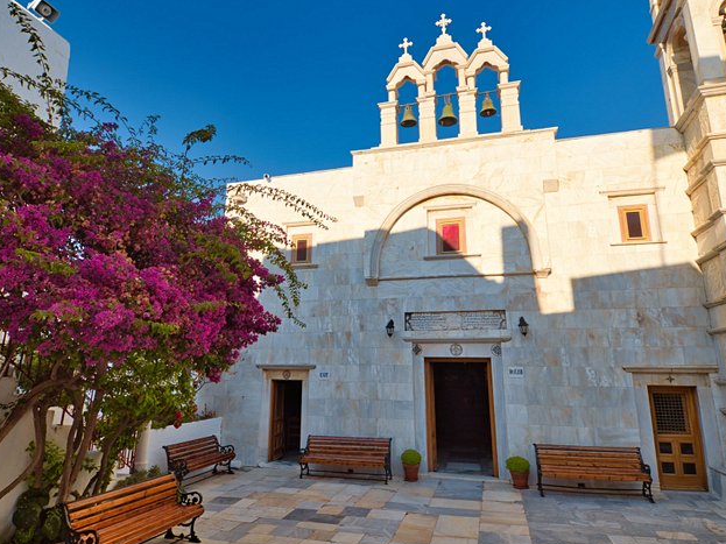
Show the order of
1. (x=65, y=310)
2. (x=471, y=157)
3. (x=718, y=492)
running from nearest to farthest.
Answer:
(x=65, y=310)
(x=718, y=492)
(x=471, y=157)

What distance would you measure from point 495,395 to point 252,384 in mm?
6431

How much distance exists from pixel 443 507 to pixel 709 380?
6.38m

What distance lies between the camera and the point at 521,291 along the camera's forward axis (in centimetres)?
1172

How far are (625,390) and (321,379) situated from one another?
7.16 m

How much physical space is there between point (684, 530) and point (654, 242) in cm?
602

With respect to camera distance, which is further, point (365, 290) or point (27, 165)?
point (365, 290)

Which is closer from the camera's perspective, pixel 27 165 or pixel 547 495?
pixel 27 165

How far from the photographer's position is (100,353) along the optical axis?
4547 millimetres

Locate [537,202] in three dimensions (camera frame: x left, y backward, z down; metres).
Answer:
(-4.41, -12.00, -1.78)

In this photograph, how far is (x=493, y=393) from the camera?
11699 mm

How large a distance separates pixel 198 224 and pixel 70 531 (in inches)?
153

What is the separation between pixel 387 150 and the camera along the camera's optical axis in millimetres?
13216

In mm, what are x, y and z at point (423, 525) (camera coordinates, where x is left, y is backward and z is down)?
(-1000, -8072, 4204)

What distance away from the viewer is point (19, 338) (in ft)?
14.1

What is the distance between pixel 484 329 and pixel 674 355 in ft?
13.2

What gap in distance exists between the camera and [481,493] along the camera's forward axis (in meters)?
10.3

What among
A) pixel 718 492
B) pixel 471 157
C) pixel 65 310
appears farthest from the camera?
pixel 471 157

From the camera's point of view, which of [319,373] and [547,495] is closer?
[547,495]

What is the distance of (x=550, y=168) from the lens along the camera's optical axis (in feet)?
39.5

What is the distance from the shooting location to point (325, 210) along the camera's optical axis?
13545 millimetres

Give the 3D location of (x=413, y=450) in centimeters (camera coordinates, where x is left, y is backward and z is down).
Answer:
(-119, -1156, 425)

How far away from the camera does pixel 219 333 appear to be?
6302mm
